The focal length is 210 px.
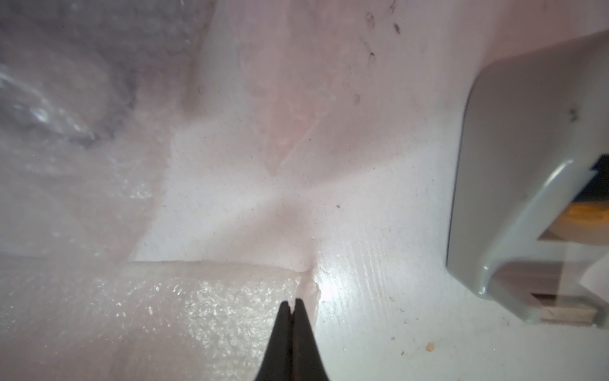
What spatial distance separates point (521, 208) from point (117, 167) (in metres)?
0.221

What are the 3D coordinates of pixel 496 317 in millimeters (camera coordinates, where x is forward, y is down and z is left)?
(143, 80, -135)

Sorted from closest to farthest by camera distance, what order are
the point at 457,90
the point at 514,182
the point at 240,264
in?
the point at 514,182
the point at 457,90
the point at 240,264

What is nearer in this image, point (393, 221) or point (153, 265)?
point (393, 221)

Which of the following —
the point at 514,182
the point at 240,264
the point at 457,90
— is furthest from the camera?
the point at 240,264

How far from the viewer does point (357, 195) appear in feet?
0.436

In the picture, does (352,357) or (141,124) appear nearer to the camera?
(141,124)

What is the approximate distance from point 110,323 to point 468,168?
27.2 centimetres

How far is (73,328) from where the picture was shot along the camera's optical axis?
0.176 meters

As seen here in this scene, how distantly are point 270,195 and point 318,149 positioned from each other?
0.133 feet

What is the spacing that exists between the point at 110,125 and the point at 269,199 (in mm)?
110

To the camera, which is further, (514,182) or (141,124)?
(141,124)

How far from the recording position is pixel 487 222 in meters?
0.104

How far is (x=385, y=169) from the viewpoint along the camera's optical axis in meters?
0.128

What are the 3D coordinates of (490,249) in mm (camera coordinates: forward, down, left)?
(102, 26, -93)

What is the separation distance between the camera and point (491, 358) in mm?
150

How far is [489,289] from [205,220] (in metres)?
0.165

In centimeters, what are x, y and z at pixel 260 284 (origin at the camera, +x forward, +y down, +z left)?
(15.2, 6.3, 2.6)

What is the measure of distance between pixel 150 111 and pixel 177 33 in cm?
4.5

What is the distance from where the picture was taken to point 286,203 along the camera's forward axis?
138 mm

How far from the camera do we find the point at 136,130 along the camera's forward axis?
135 mm

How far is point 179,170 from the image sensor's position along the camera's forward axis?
139mm

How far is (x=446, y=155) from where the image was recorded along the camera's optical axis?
4.83 inches
